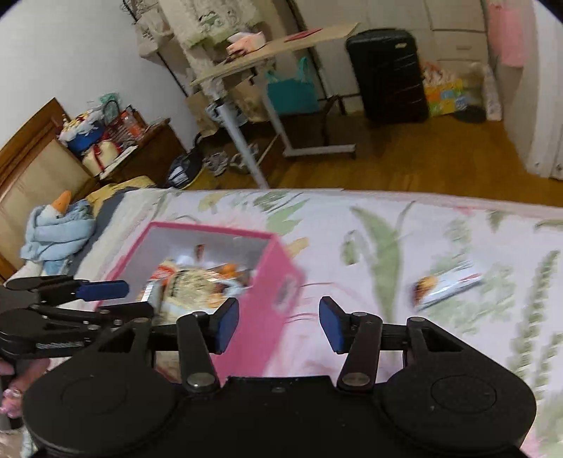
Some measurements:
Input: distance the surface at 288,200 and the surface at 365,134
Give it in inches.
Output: Estimated: 41.4 in.
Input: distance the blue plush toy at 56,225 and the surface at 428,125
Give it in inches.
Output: Estimated: 72.1 in.
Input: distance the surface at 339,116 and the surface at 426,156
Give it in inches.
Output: Estimated: 27.6 in.
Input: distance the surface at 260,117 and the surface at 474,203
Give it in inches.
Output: Estimated: 53.6 in.
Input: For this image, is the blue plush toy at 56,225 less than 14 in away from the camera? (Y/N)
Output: N
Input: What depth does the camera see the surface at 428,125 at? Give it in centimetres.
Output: The surface at 428,125 sits about 116.8 cm away.
